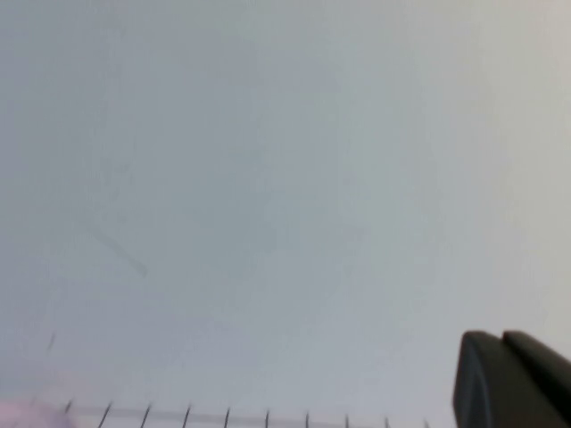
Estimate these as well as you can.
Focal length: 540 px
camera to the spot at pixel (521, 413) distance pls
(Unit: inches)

3.1

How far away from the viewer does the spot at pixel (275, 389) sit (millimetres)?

603

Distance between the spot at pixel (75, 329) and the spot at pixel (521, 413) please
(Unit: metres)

0.567

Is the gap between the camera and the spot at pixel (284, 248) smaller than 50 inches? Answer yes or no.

yes

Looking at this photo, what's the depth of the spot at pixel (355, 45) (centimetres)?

47.7

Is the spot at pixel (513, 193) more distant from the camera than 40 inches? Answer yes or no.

no

